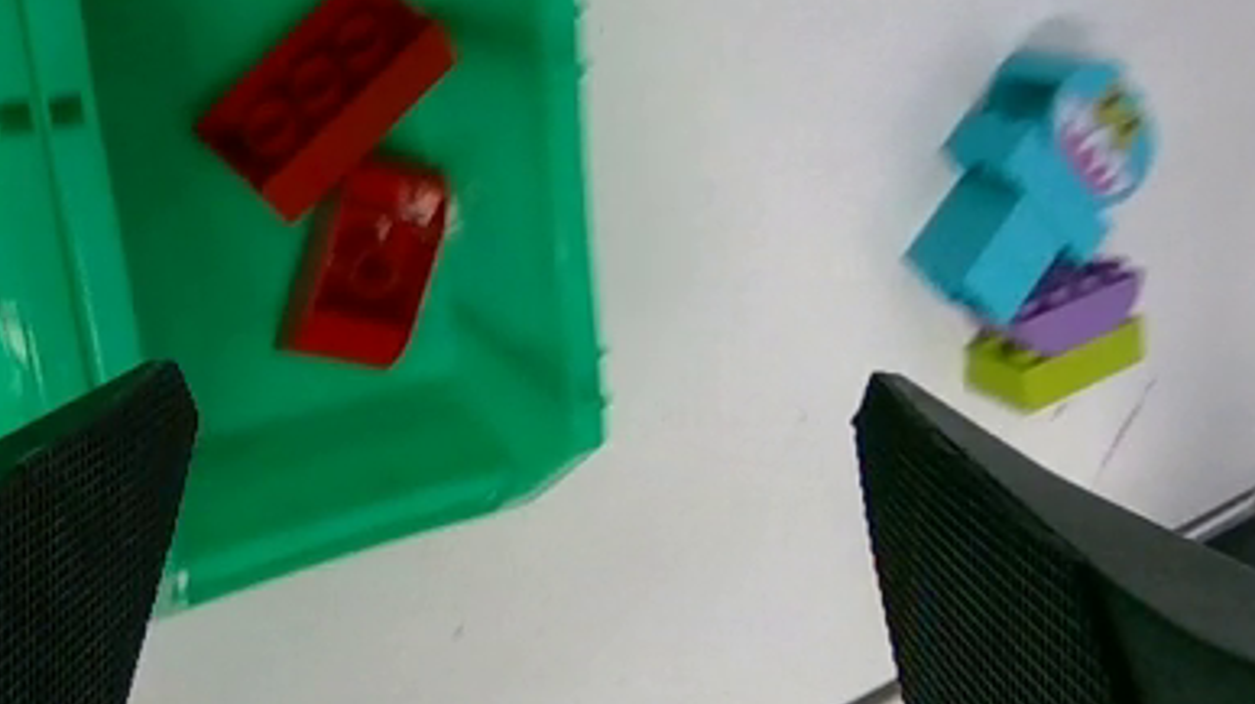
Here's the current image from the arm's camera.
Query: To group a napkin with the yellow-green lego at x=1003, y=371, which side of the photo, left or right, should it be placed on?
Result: right
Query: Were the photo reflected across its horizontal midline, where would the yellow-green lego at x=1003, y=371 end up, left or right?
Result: right
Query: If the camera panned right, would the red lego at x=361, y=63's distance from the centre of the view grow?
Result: yes
